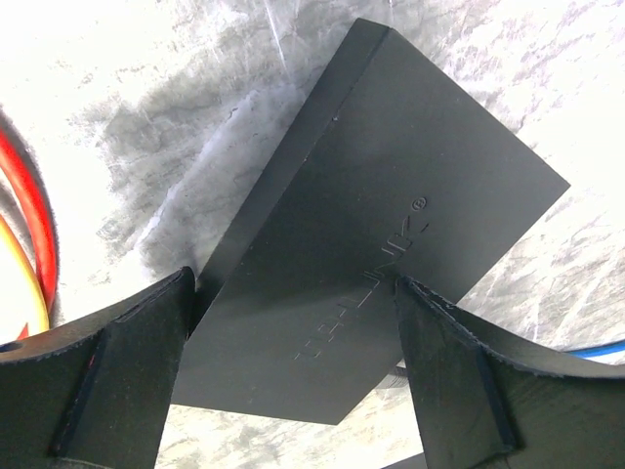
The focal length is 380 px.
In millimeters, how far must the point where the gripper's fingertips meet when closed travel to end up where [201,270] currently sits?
39

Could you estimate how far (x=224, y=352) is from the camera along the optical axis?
0.149 meters

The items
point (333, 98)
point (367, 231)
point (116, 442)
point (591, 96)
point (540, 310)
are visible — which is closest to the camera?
point (116, 442)

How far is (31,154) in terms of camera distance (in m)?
0.115

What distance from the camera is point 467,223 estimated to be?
140 millimetres

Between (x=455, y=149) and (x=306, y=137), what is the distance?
4.8 centimetres

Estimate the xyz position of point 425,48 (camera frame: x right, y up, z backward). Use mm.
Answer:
(38, 63, -127)

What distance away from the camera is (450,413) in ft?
0.304

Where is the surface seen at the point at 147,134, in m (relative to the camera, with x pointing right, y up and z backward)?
(-0.052, 0.032, -0.120)

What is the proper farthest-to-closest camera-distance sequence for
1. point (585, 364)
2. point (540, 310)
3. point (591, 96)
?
1. point (540, 310)
2. point (591, 96)
3. point (585, 364)

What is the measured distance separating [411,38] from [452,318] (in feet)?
0.293

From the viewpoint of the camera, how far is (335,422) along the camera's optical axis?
0.199 m

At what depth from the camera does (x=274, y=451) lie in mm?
252

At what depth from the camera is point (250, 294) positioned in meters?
0.137

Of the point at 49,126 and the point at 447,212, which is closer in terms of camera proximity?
the point at 49,126

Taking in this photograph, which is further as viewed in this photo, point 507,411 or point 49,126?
point 49,126

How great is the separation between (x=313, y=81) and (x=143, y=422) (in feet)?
0.374

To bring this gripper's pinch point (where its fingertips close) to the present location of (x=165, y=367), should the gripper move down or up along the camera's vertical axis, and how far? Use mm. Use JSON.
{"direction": "down", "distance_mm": 24}

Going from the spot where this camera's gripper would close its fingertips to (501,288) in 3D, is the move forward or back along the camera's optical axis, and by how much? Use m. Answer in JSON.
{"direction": "forward", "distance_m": 0.062}

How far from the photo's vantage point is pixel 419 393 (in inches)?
4.67

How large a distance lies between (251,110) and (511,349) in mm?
100

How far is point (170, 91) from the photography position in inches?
4.52

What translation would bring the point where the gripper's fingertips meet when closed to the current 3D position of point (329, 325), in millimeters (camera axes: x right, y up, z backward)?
(13, -18, -6)

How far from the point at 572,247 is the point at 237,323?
0.184 m

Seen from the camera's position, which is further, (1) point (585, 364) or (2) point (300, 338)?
(2) point (300, 338)

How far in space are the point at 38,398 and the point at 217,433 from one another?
18.1cm

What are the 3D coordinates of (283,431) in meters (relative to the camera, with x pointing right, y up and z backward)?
(-0.017, -0.122, -0.240)
